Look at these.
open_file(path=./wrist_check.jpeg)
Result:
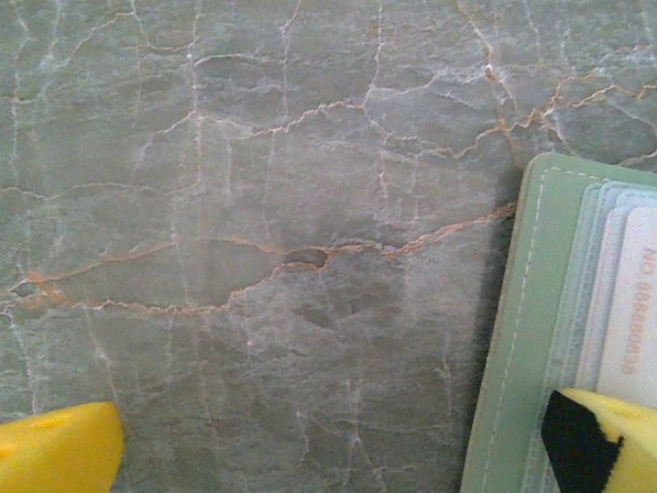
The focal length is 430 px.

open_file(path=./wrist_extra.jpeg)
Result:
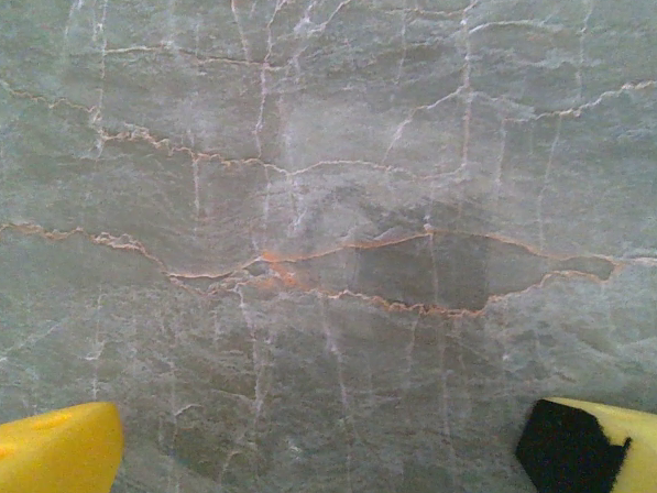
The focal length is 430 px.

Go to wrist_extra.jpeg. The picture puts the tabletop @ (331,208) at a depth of 9.8 centimetres.
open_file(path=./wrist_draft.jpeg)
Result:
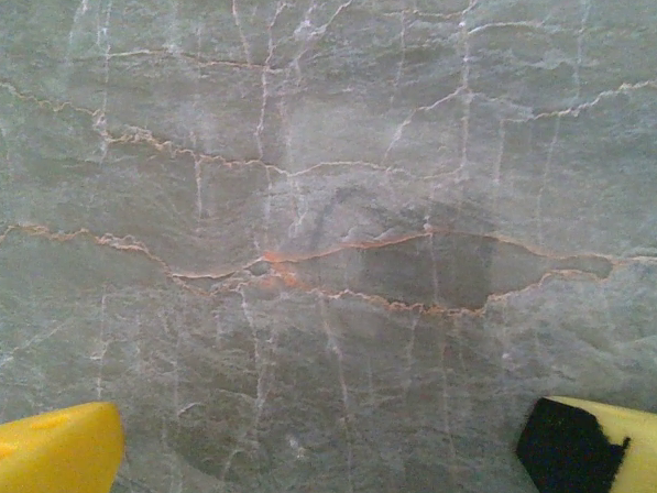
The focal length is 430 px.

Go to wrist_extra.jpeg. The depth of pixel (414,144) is 9.4 centimetres.
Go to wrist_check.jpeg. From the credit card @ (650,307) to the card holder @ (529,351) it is 2.8 centimetres.
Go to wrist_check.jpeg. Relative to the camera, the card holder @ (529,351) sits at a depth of 9.2 centimetres.
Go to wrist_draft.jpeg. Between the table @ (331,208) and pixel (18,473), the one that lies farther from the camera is the table @ (331,208).
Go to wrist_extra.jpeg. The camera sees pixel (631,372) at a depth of 8.5 centimetres.
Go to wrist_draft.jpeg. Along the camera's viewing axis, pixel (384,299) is 9.6 centimetres out.
